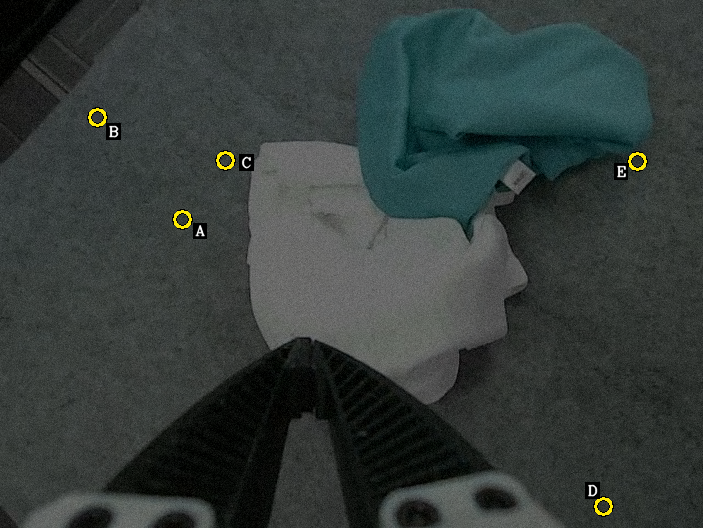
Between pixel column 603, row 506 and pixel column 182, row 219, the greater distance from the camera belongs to pixel column 182, row 219.
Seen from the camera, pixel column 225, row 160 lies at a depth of 0.330 metres.
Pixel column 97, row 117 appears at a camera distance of 0.344 metres.
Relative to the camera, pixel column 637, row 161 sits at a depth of 0.302 metres.
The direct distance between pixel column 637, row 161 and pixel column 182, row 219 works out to 0.284 metres.
